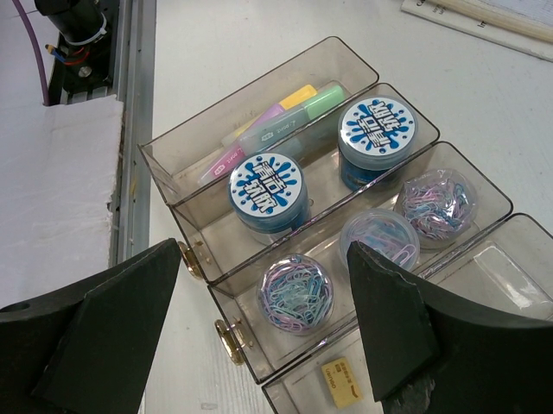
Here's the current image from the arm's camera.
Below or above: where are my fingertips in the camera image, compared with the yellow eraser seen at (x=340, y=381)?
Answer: Above.
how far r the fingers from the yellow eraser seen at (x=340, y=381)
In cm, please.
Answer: 17.4 cm.
